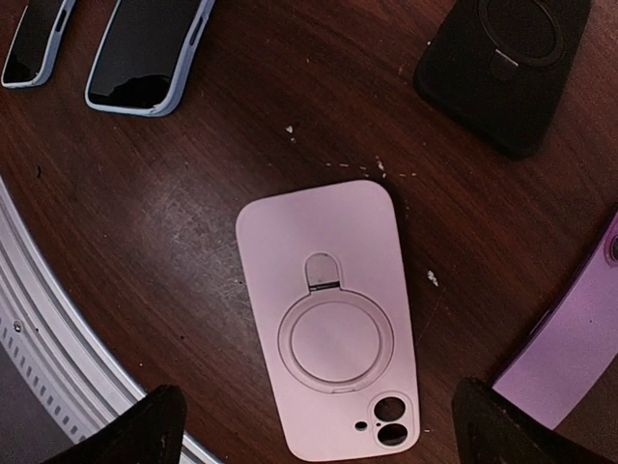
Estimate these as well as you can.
If you pull the purple phone toward the centre of the photo, on which side of it are you, right or left?
left
If the gripper moves left in the camera's view, relative to the purple phone is it heading away from it or toward it?
away from it
